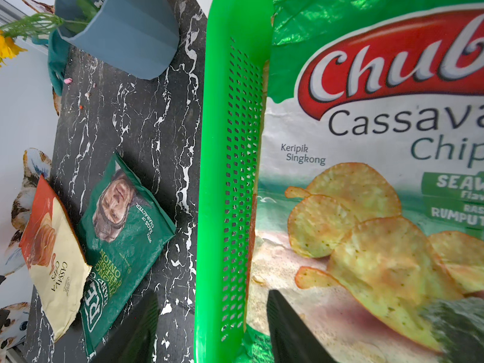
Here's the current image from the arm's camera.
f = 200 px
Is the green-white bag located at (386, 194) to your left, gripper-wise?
no
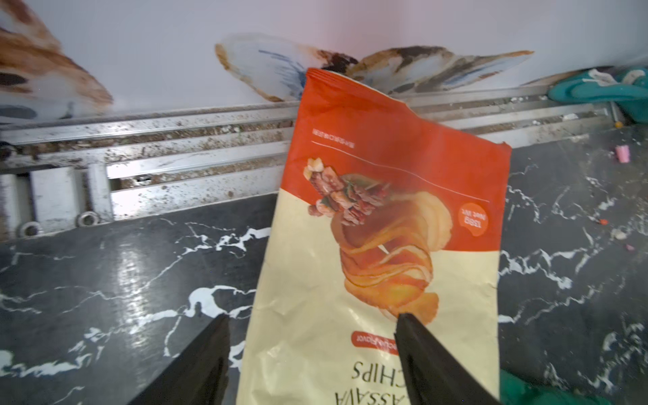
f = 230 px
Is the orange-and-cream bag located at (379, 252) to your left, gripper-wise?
no
